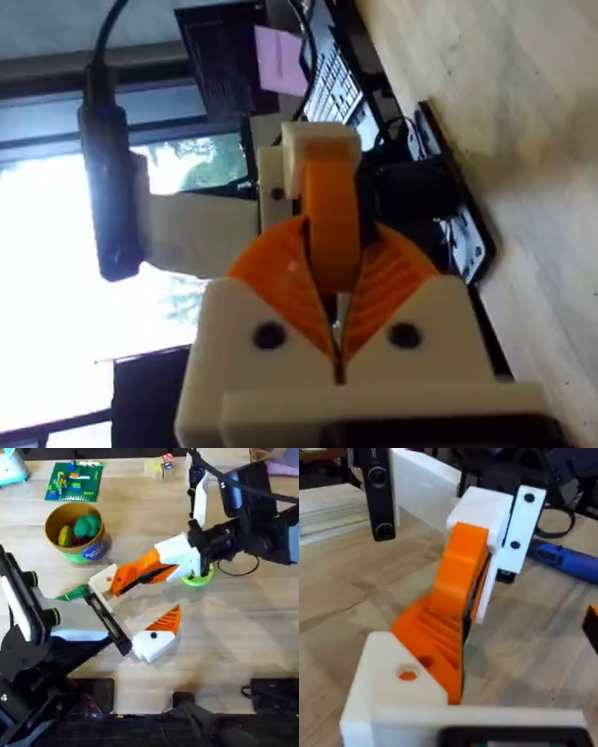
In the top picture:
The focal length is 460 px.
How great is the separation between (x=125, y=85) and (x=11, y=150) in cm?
94.5

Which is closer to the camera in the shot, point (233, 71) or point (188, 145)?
point (233, 71)

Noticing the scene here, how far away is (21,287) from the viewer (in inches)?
123.31

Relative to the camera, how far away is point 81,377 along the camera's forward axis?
2.902 metres

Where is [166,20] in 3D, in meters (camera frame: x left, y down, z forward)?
(0.989, -1.530, 3.463)

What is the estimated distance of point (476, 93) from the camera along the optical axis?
0.379 meters

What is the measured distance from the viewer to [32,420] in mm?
2740

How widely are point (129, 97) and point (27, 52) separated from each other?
0.735 m

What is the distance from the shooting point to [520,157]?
327 mm

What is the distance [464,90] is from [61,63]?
3.847 meters

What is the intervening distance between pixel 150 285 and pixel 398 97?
2903 mm

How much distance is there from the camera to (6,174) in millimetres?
3474

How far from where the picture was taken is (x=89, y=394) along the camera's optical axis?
2843mm

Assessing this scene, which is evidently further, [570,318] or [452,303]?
[570,318]

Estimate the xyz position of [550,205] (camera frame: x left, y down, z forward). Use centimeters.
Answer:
(-17.0, -1.2, 29.8)

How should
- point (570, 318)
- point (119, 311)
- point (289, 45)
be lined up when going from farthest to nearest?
point (119, 311), point (289, 45), point (570, 318)

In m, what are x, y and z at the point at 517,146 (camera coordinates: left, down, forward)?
(-0.162, -0.058, 0.327)

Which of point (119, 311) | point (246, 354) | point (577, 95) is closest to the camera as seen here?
point (246, 354)

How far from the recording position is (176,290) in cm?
319.2

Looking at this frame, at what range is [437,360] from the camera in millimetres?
131

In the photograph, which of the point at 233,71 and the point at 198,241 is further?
the point at 233,71

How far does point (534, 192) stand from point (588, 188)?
0.180ft

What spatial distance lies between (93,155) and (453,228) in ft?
1.058
